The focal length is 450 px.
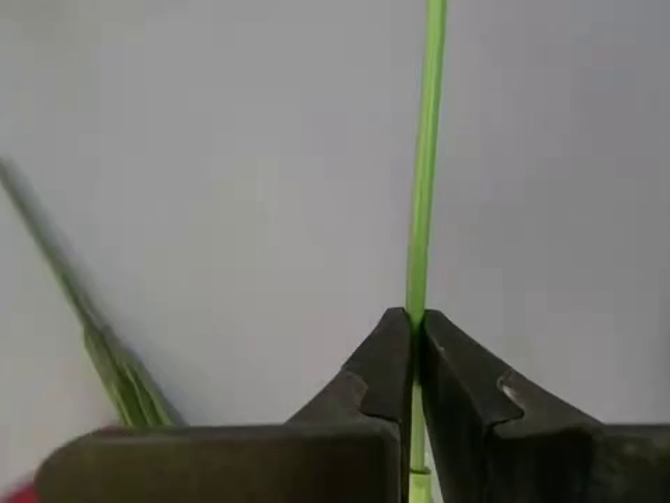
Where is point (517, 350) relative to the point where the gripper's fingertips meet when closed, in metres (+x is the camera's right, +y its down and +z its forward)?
(0.075, 0.031, 0.117)

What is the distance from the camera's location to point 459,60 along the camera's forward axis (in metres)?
0.214

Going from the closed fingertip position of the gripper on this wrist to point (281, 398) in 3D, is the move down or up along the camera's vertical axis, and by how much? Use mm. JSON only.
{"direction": "down", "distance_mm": 68}

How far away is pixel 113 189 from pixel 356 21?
17.4 cm

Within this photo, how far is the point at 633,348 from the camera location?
20.8 cm

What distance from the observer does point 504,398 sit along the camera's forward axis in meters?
0.062

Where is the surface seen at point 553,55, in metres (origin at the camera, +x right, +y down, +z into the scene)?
(0.101, -0.091, 0.201)

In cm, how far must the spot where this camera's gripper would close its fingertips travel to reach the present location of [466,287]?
13.0

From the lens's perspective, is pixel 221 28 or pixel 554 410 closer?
pixel 554 410

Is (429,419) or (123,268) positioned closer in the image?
(429,419)

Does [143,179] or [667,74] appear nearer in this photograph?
[667,74]

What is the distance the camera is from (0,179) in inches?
12.24

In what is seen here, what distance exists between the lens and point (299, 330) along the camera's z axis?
26.3 cm

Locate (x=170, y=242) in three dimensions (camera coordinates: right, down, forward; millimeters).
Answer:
(-97, -5, 279)

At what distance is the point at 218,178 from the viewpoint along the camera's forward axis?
0.863ft

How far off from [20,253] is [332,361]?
0.224 m

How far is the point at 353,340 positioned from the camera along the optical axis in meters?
0.253

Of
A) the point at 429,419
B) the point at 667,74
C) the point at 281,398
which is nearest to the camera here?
the point at 429,419

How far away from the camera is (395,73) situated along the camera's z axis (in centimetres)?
22.4

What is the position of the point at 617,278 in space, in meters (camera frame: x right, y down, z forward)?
(0.136, 0.013, 0.206)

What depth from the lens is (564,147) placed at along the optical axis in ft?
0.672

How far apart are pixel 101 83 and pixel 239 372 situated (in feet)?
0.621

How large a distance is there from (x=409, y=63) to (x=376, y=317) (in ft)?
0.434

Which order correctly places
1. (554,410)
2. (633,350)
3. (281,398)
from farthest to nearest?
(281,398), (633,350), (554,410)

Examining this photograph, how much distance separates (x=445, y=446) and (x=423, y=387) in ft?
0.050

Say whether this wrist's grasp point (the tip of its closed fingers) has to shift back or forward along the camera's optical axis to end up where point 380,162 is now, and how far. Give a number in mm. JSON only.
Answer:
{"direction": "forward", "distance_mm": 125}

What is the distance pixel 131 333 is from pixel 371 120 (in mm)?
202
